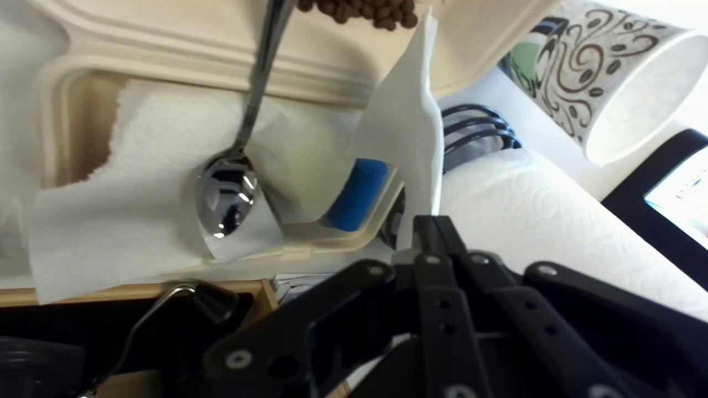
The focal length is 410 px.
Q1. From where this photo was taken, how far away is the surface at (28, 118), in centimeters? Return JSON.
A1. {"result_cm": 19.7}

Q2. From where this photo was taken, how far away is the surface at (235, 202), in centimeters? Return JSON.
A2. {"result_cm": 23.2}

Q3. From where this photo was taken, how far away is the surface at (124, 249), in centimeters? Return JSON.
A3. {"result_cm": 23.9}

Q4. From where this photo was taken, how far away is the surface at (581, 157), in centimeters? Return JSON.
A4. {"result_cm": 50.4}

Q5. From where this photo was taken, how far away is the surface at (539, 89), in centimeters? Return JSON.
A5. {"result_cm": 26.3}

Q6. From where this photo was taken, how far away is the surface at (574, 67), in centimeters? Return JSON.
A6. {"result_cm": 23.7}

